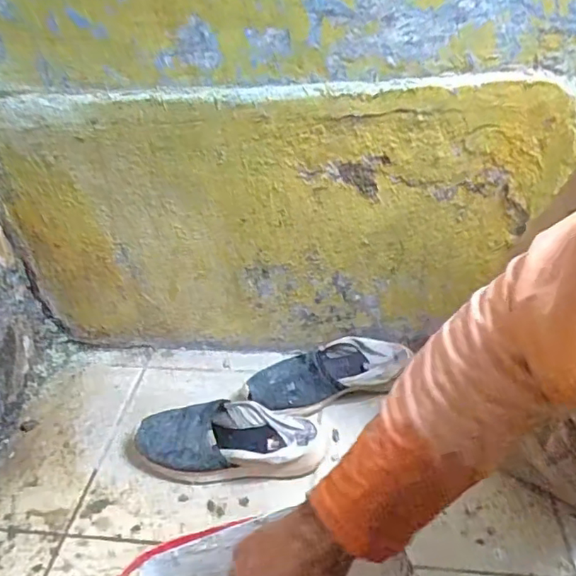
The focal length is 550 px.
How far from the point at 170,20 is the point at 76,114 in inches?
7.05

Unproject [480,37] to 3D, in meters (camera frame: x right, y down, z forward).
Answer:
(0.221, -0.288, 0.632)

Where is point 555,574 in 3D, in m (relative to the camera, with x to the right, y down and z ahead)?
(0.298, 0.320, 0.614)

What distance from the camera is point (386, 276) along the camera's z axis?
0.82 metres

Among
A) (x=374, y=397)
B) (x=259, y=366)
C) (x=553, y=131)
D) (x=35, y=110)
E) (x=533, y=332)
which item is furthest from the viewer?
(x=259, y=366)

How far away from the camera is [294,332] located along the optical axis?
0.90 metres

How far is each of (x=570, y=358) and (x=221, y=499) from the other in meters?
0.52

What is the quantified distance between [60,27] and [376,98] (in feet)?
1.34

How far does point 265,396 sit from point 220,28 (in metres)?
0.49

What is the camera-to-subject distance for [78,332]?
0.95 m

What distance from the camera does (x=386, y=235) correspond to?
0.78m

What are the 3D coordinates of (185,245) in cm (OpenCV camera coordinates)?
(-15.4, -6.3, 82.7)

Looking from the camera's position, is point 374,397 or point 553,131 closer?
point 553,131

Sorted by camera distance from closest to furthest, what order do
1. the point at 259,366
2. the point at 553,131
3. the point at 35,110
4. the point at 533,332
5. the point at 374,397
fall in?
the point at 533,332, the point at 553,131, the point at 35,110, the point at 374,397, the point at 259,366

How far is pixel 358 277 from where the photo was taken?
82.6 centimetres

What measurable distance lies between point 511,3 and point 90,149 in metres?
0.55

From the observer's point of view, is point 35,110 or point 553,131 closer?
point 553,131

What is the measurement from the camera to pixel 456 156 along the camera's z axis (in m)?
0.70

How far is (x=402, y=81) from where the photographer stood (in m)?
0.66

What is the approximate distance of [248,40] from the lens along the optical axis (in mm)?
662

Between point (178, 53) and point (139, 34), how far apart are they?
0.191ft

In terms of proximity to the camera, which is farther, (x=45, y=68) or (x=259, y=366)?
(x=259, y=366)

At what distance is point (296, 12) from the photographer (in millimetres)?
645
